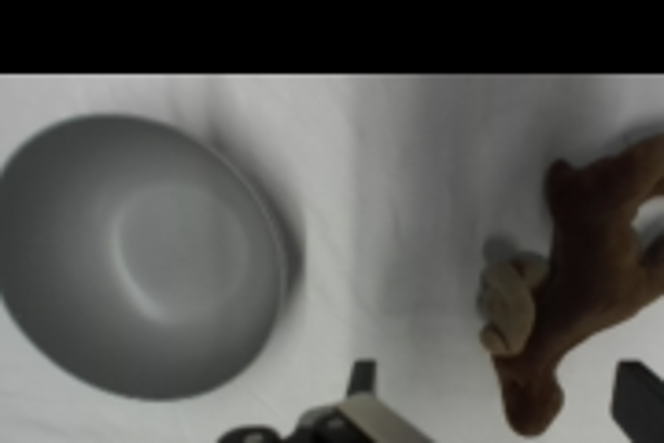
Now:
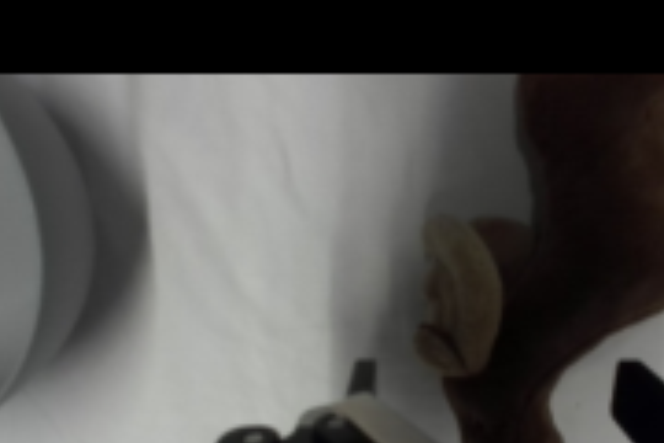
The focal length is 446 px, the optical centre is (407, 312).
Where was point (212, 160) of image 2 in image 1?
[349, 217]
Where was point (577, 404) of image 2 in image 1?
[573, 371]
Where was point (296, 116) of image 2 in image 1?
[405, 191]
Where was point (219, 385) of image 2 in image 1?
[343, 358]
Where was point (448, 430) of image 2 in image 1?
[490, 387]
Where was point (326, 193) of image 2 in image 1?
[421, 239]
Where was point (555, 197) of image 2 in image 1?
[567, 253]
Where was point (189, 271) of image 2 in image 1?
[330, 286]
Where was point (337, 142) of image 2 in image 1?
[430, 207]
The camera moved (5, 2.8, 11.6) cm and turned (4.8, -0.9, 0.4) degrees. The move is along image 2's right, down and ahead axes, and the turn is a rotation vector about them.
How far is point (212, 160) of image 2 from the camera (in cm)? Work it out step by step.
Same point in image 1: (349, 217)
Lens distortion: small
Without the rotation = (349, 217) rotated by (-4.8, 0.9, -0.4) degrees = (356, 256)
Disparity in x = 356 − 212 = 144 px
Pixels from centre = 356 − 407 = -51 px
Depth = (focal length × move right − pixels from centre × move ahead) / disparity = (446 × 5 − (-51) × 11.6) / 144 = (2230 − (-591.6)) / 144 = 2821.6 / 144 = 19.6 cm
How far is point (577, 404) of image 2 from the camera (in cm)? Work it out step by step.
Same point in image 1: (573, 371)
Lens distortion: small
Without the rotation = (573, 371) rotated by (-4.8, 0.9, -0.4) degrees = (584, 409)
Disparity in x = 584 − 577 = 7 px, too small to triangulate
Depth ≈ 21.9 cm
